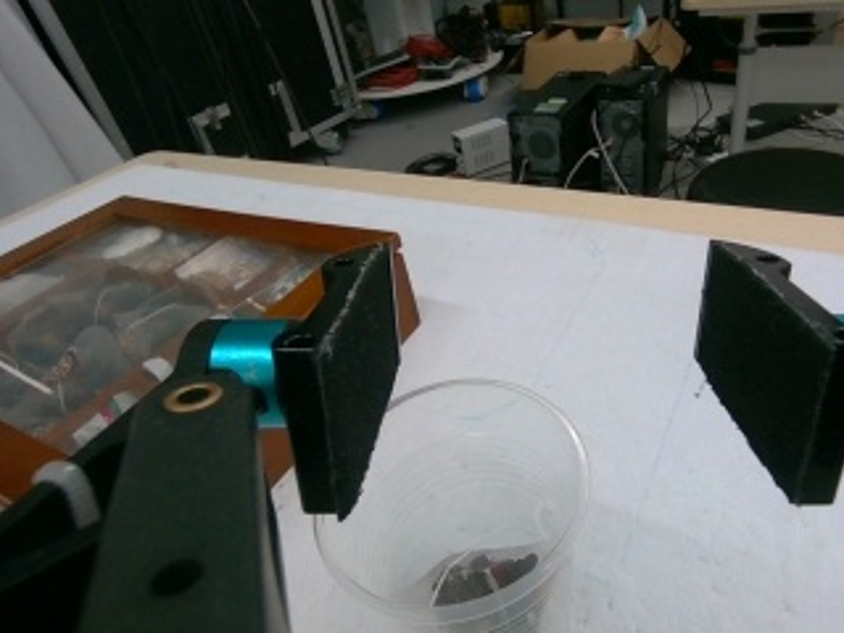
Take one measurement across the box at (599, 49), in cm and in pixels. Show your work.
Actual size ≈ 66.3 cm
Edges: (525, 60), (681, 39)
Apparent size = sqrt((681 - 525)^2 + (60 - 39)^2) = 157 px
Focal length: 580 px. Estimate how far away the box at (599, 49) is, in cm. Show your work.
Depth = focal length * actual size / apparent size = 580 * 66.3 / 157 = 244.9 cm
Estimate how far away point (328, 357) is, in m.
0.08
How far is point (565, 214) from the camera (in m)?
0.46
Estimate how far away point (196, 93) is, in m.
1.75
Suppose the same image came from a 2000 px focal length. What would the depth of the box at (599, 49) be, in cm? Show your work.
Depth = focal length * actual size / apparent size = 2000 * 66.3 / 157 = 844.6 cm
